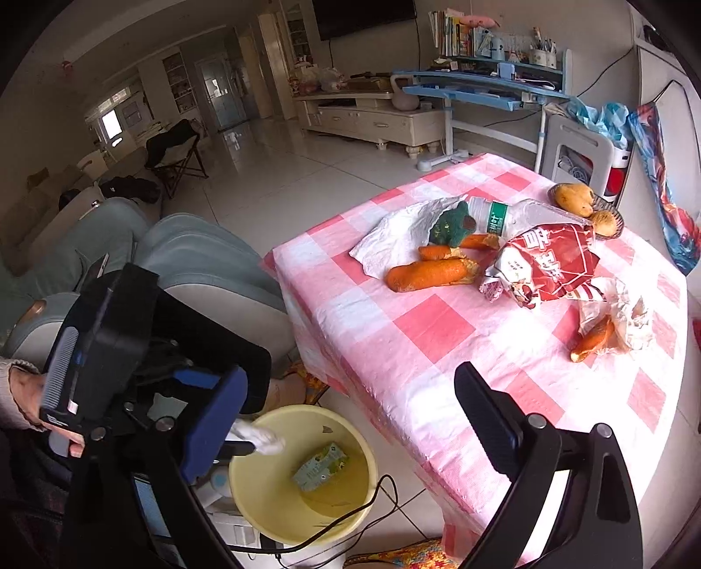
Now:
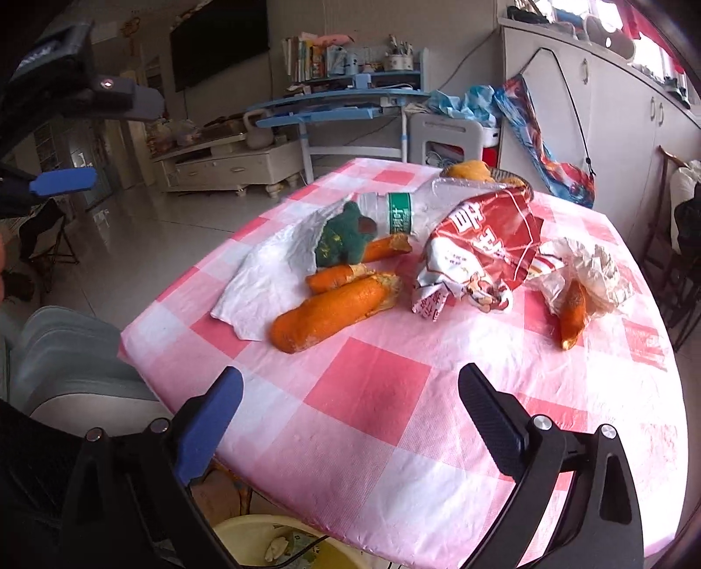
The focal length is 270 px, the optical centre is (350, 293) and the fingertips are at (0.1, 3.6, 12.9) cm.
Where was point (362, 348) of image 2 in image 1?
[439, 302]
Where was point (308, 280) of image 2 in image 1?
[420, 249]
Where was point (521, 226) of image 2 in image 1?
[578, 257]
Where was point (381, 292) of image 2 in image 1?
[464, 271]
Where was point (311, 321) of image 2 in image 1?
[414, 276]
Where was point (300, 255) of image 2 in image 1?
[420, 230]
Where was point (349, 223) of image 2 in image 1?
[457, 219]
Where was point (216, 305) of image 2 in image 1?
[353, 248]
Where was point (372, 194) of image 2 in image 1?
[481, 199]
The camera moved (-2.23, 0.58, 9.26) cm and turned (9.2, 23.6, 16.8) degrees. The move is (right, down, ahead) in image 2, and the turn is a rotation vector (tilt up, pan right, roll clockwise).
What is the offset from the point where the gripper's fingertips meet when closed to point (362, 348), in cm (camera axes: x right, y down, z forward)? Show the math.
Same point in image 1: (439, 302)
Lens distortion: too large to triangulate
Depth ≈ 16.6 cm
Right of the camera = (x - centre x) · depth / focal length = (362 - 350) · 16.6 / 270 = 0.7 cm
Down from the camera = (y - centre y) · depth / focal length = (348 - 293) · 16.6 / 270 = 3.4 cm
From the fingertips = (right, down, depth) - fingertips = (0.7, 3.4, 16.6) - (0.1, 3.6, 12.9) = (0.6, -0.2, 3.7) cm
Between the fingers? no
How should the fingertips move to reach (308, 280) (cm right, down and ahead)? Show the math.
Same point in image 1: (420, 249)
Lens distortion: too large to triangulate
Depth ≈ 19.7 cm
Right of the camera = (x - centre x) · depth / focal length = (308 - 350) · 19.7 / 270 = -3.1 cm
Down from the camera = (y - centre y) · depth / focal length = (280 - 293) · 19.7 / 270 = -0.9 cm
From the fingertips = (right, down, depth) - fingertips = (-3.1, -0.9, 19.7) - (0.1, 3.6, 12.9) = (-3.2, -4.5, 6.8) cm
Between the fingers? no
